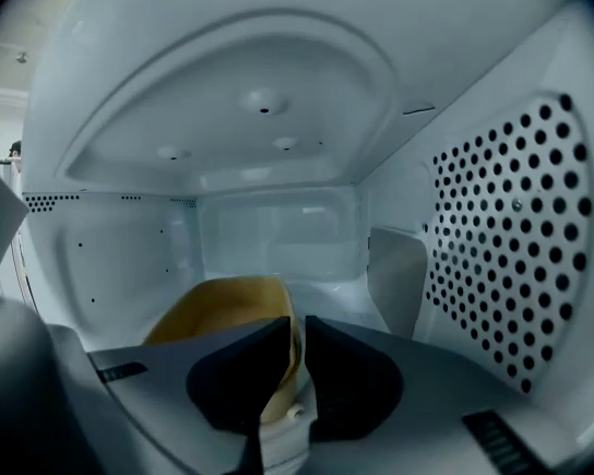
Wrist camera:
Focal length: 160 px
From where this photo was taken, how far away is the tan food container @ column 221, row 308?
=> I'd estimate 17.4 cm.
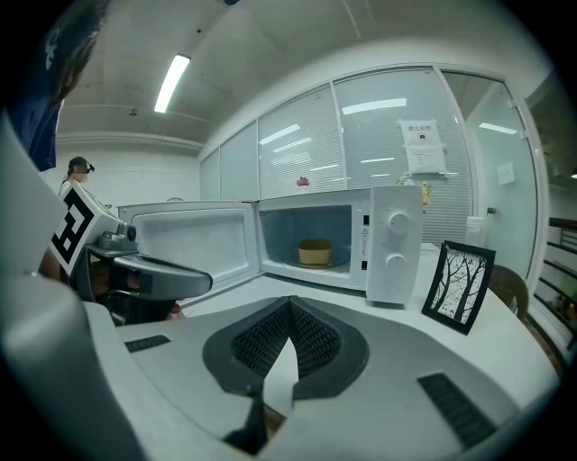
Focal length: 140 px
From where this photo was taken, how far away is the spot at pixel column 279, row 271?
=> I'd estimate 41.3 cm.
